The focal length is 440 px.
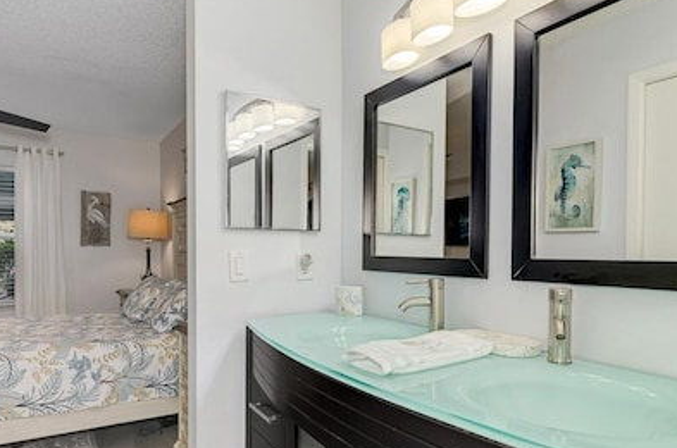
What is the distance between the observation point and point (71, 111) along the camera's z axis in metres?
4.06

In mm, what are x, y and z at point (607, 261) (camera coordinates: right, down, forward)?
(636, 91, 1044)

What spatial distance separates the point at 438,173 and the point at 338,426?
89 cm

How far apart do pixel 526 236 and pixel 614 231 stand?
0.21 meters

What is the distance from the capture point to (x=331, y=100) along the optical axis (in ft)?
6.53

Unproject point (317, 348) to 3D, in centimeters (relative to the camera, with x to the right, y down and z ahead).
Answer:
(-6, 35, 120)

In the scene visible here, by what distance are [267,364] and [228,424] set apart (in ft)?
1.51

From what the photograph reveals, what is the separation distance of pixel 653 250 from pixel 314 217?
1218 millimetres

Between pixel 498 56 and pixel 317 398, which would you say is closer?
pixel 317 398

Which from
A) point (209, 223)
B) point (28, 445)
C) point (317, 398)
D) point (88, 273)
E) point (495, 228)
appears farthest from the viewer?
point (88, 273)

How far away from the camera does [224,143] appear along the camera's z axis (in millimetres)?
1715

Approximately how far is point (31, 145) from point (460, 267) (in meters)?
4.59

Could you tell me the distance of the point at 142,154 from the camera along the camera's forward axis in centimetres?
501

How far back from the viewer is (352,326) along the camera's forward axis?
1588 millimetres

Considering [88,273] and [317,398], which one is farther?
[88,273]

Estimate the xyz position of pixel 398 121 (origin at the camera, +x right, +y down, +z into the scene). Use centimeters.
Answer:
(23, -38, 171)

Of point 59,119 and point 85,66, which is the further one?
point 59,119

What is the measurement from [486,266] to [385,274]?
50 cm

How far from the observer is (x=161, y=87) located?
3.55 m

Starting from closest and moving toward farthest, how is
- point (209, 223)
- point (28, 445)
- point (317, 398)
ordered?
point (317, 398)
point (209, 223)
point (28, 445)

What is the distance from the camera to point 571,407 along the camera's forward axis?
2.99ft

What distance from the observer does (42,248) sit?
4.34 m

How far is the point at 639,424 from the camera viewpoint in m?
0.81
